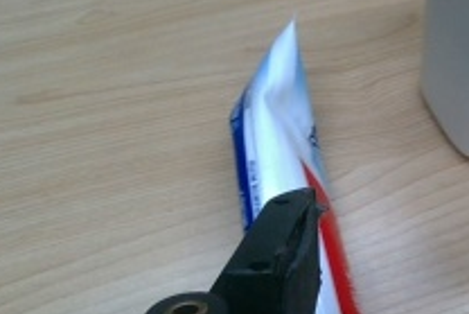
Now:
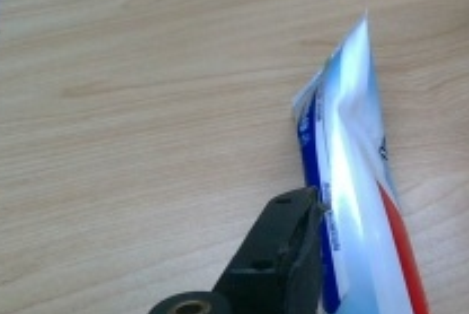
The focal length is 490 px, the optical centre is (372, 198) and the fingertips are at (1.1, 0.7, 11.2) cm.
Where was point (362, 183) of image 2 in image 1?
[289, 170]
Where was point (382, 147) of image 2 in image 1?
[312, 137]
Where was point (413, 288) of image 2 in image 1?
[339, 263]
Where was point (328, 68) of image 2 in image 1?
[258, 65]
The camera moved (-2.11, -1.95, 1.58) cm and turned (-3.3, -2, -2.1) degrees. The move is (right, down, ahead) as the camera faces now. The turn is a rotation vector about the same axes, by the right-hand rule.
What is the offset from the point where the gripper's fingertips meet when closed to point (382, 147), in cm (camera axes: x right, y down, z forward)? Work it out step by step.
Same point in image 1: (312, 137)
Lens distortion: small
Without the rotation = (312, 137) rotated by (3.3, 2, 2.1) degrees = (332, 107)
Parallax in x = 332 − 382 = -50 px
Pixels from centre = 332 − 372 = -40 px
Depth = (focal length × move right − pixels from centre × move ahead) / parallax = (490 × (-2.11) − (-40) × 1.58) / (-50) = (-1033.9 − (-63.2)) / (-50) = -970.7 / (-50) = 19.4 cm
Right of the camera = (x − centre x) × depth / focal length = (382 − 372) × 19.4 / 490 = 0.4 cm
Down from the camera = (y − centre y) × depth / focal length = (147 − 198) × 19.4 / 490 = -2.0 cm
Offset = (right, down, depth) − fingertips = (0.4, -2.0, 19.4) − (1.1, 0.7, 11.2) = (-0.7, -2.7, 8.2) cm
If I closed now, would that point be between the fingertips? no
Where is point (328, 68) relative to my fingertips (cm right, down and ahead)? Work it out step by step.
Same point in image 1: (258, 65)
Lens distortion: small
Without the rotation = (258, 65) rotated by (3.3, 2, 2.1) degrees = (280, 31)
Parallax in x = 280 − 328 = -48 px
Pixels from centre = 280 − 372 = -92 px
Depth = (focal length × move right − pixels from centre × move ahead) / parallax = (490 × (-2.11) − (-92) × 1.58) / (-48) = (-1033.9 − (-145.36)) / (-48) = -888.54 / (-48) = 18.5 cm
Right of the camera = (x − centre x) × depth / focal length = (328 − 372) × 18.5 / 490 = -1.7 cm
Down from the camera = (y − centre y) × depth / focal length = (68 − 198) × 18.5 / 490 = -4.9 cm
Offset = (right, down, depth) − fingertips = (-1.7, -4.9, 18.5) − (1.1, 0.7, 11.2) = (-2.8, -5.6, 7.3) cm
If I closed now, would that point be between the fingertips? no
